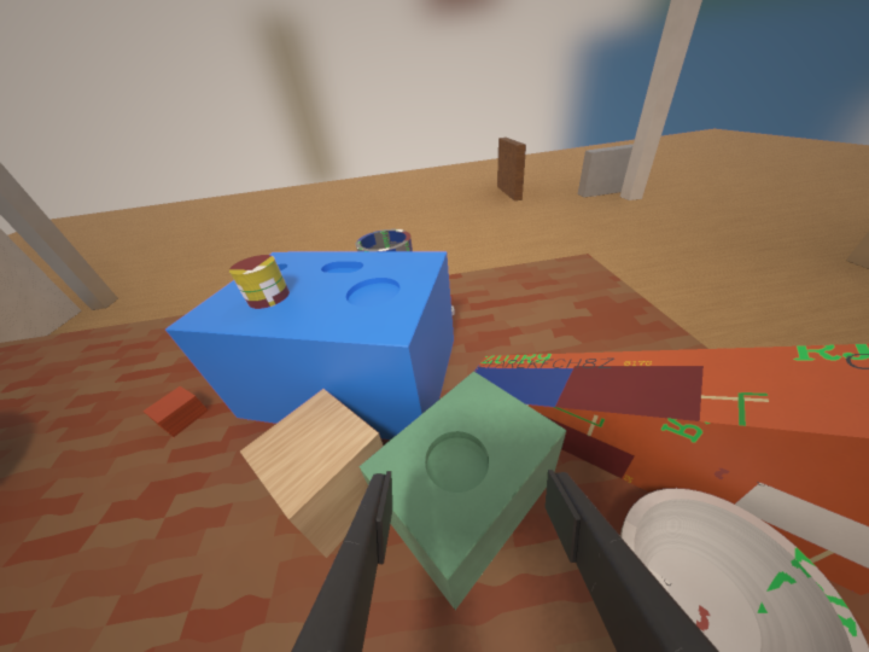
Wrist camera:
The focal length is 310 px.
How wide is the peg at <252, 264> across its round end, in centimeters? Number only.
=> 2.2
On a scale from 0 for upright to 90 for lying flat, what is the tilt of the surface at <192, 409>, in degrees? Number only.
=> 0
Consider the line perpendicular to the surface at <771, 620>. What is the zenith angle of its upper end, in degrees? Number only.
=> 53
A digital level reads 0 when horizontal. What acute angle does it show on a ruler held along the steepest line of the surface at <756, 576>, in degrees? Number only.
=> 58
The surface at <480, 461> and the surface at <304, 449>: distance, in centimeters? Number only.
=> 7.6
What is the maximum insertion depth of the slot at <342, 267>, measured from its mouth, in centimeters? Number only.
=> 0.5
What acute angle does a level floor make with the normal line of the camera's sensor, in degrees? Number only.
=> 38
